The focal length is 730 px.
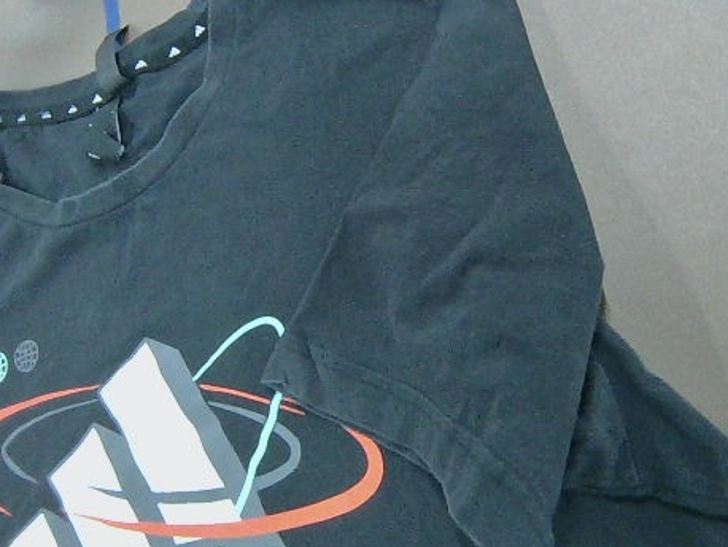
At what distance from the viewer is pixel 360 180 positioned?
34.8 centimetres

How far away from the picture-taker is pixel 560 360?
260mm

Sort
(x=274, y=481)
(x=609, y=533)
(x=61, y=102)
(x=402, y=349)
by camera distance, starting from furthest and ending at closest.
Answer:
(x=61, y=102), (x=274, y=481), (x=402, y=349), (x=609, y=533)

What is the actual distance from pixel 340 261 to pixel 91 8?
25.2 cm

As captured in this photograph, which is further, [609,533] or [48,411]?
[48,411]

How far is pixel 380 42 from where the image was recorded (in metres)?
0.36

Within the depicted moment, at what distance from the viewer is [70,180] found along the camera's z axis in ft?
1.41

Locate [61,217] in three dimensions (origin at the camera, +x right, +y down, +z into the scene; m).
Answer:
(-0.168, -0.032, 0.419)

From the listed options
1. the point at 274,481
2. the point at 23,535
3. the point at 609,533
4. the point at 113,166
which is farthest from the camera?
the point at 113,166

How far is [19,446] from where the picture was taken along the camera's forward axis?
402 millimetres

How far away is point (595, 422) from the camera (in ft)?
0.88

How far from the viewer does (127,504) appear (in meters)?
0.36

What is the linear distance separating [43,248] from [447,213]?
0.793ft

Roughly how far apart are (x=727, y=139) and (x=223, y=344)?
242 mm

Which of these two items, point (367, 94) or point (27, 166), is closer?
point (367, 94)

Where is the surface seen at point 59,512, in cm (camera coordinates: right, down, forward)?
(-15.2, 12.0, 38.1)

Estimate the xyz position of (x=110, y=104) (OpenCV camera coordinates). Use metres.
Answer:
(-0.145, -0.097, 0.429)

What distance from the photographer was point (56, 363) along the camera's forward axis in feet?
1.33

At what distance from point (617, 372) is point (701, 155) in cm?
9.4

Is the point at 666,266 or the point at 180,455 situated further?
the point at 180,455

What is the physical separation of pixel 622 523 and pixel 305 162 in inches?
8.47

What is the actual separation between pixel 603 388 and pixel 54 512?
0.28 meters

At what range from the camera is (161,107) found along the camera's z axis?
0.41 m
